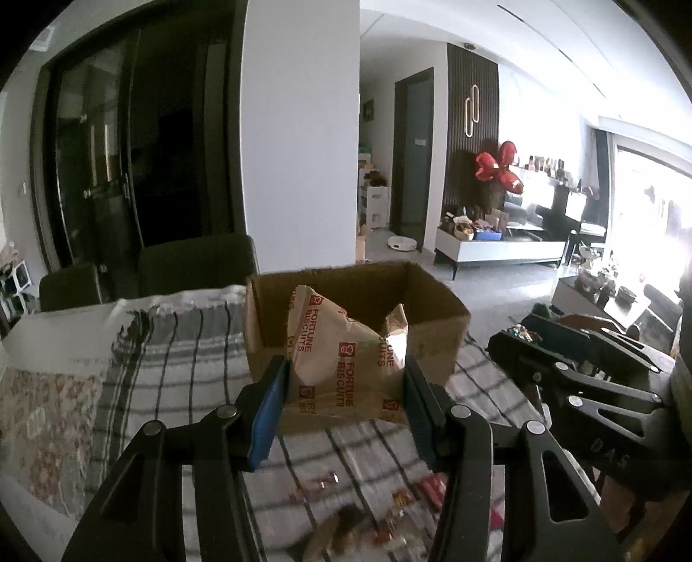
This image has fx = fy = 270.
[request] Please tell me the depth of the surface at (x=225, y=179) as seen from the camera.
[reply] 3.9 ft
[request] camera to the surface at (x=448, y=245) distance pls
[reply] 7.3 ft
[request] Checking: how far is the surface at (x=483, y=271) from the surface at (x=278, y=146)?
[reply] 7.4 ft
[request] Give me the depth of the surface at (x=219, y=186).
[reply] 4.0 ft
[request] Which lies at a shorter distance from the camera: the surface at (x=278, y=146) or the surface at (x=483, y=271)?
[reply] the surface at (x=278, y=146)
[request] How far does the surface at (x=333, y=203) lie from the point of view of this shot?
[reply] 4.4 ft
